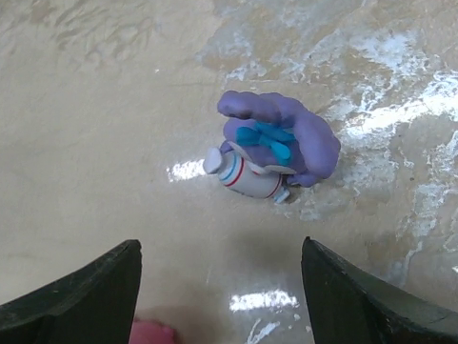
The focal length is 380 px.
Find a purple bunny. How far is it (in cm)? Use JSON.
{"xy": [306, 153], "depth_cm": 10.2}
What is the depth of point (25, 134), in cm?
24.6
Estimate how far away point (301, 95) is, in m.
0.18
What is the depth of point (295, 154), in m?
0.13
